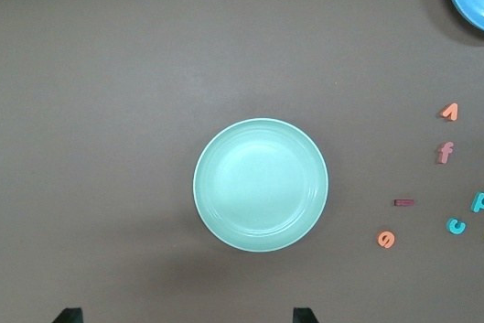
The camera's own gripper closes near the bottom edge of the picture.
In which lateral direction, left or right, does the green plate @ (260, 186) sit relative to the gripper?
For the green plate @ (260, 186), it's right.
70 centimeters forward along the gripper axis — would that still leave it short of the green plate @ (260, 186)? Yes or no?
no
